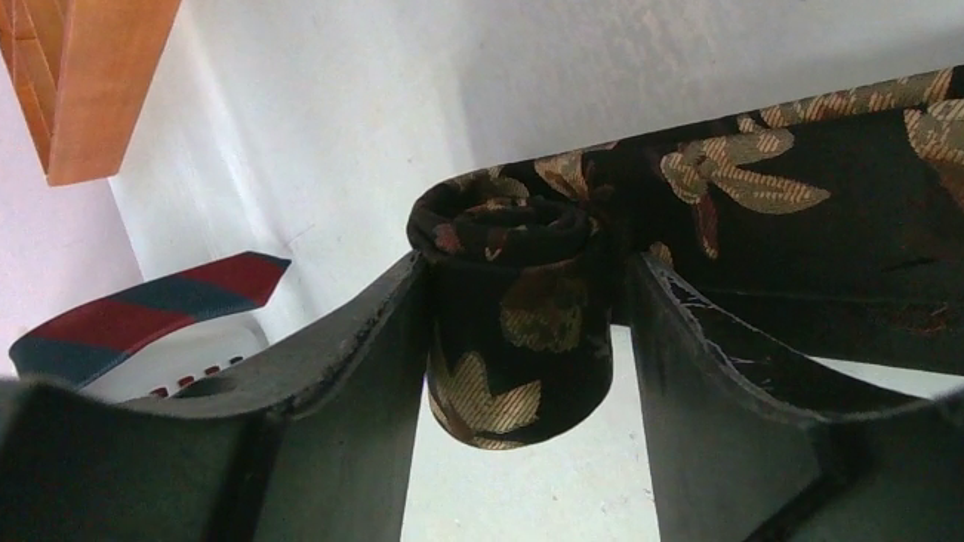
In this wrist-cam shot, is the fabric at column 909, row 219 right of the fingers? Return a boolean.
True
